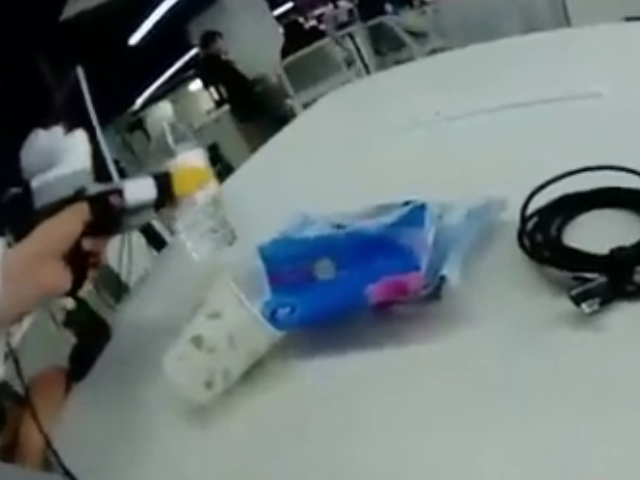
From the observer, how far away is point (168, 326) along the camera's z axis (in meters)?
0.453

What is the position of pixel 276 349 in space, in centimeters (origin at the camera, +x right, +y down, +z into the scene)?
(-3.5, 8.2, 30.0)

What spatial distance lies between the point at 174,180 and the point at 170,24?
620.3 centimetres

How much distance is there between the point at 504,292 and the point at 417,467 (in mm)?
119

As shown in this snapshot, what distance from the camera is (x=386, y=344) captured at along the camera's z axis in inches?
9.58

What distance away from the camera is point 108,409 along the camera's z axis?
1.281 feet

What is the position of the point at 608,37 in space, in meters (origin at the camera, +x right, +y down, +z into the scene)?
(0.547, -0.465, 0.610)

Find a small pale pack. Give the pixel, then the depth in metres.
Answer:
(216, 342), 0.265 metres

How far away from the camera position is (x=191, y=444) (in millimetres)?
267

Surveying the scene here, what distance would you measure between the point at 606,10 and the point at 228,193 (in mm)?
3061

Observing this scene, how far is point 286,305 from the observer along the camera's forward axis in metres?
0.282

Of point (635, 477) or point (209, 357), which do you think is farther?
point (209, 357)

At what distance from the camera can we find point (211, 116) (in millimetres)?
4432

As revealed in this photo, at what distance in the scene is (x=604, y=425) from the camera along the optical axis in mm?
128

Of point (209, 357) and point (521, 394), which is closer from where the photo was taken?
point (521, 394)

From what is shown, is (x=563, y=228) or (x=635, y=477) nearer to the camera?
(x=635, y=477)

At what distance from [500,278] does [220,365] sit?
19.7cm

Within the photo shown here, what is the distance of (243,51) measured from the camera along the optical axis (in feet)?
18.042
